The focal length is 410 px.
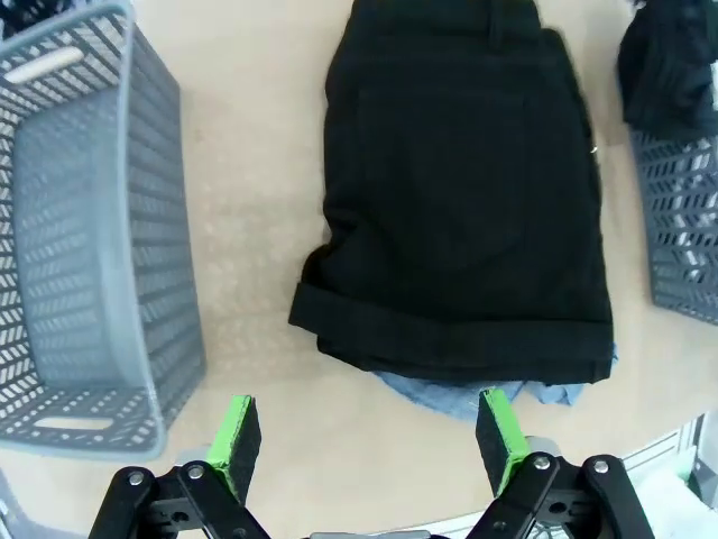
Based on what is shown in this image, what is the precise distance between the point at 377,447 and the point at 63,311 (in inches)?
12.83

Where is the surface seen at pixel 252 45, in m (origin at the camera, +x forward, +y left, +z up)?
(0.318, 0.094, 0.203)

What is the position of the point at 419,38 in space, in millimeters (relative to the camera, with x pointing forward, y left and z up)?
(277, -48, 180)

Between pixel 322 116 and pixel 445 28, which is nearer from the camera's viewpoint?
pixel 445 28

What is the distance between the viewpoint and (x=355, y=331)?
0.861 ft

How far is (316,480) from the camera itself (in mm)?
347

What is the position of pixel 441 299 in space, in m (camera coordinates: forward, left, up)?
(0.280, -0.059, -0.020)

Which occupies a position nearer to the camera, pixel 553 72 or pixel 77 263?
pixel 553 72

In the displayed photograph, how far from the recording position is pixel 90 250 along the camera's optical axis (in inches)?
12.36

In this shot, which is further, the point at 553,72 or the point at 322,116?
the point at 322,116

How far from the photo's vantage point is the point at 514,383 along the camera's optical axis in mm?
314

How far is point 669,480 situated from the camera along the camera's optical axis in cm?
50.8

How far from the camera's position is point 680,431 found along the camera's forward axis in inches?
21.22

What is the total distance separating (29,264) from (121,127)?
0.236 m

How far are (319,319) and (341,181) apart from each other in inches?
3.87

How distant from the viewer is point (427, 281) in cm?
28.1

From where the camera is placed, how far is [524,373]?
0.958ft

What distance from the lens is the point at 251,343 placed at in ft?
1.096

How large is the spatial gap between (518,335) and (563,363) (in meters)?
0.051

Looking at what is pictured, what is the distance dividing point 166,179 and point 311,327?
0.513 ft

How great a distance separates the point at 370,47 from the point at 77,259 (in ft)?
1.035
